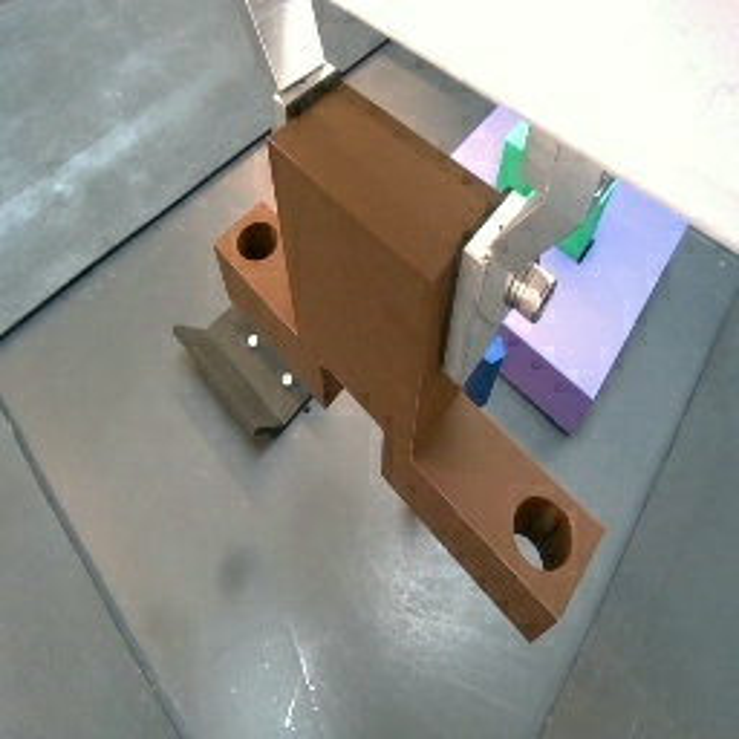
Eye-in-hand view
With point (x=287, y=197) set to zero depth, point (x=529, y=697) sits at 196 mm.
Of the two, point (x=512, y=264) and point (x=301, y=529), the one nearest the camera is point (x=512, y=264).
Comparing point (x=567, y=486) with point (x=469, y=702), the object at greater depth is point (x=567, y=486).
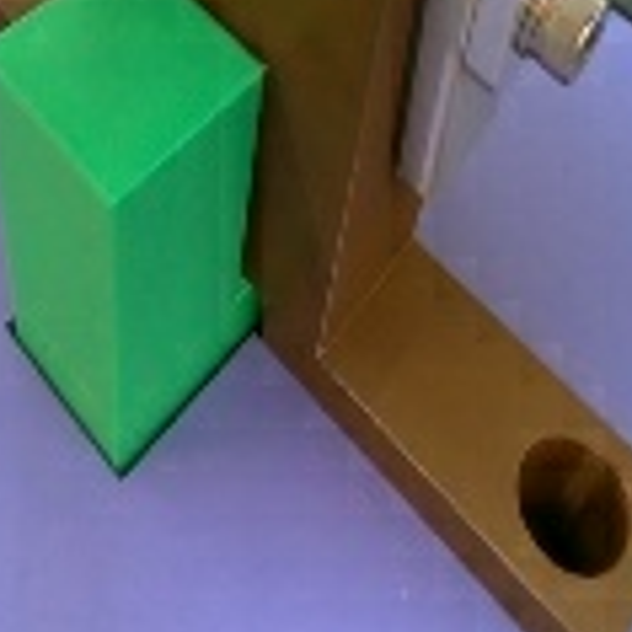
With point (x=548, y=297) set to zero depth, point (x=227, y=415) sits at -25 mm.
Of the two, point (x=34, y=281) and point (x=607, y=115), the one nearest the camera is point (x=34, y=281).
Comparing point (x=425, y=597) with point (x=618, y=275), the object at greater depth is point (x=618, y=275).
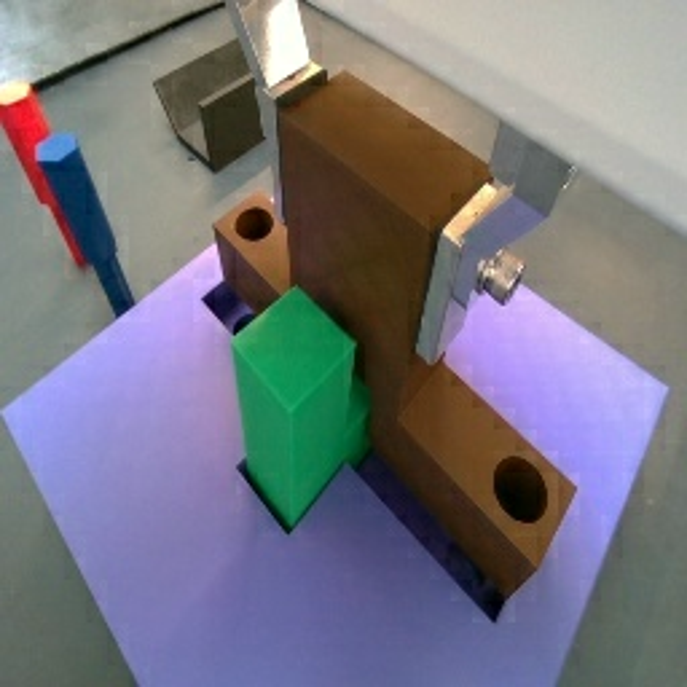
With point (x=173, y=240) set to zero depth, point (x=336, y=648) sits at -187 mm.
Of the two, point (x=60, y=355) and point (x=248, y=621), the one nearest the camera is point (x=248, y=621).
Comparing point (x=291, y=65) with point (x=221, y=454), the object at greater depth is point (x=221, y=454).
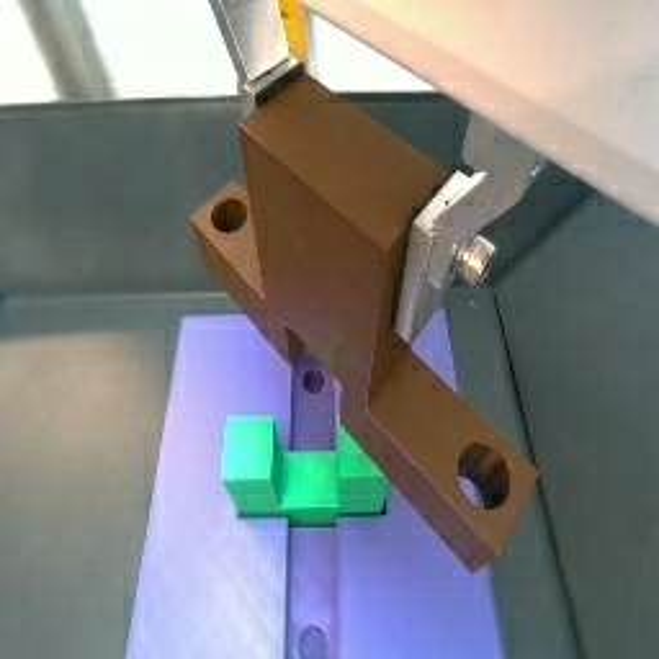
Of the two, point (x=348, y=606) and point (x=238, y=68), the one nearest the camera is point (x=238, y=68).
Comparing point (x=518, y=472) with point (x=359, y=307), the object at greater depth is point (x=518, y=472).
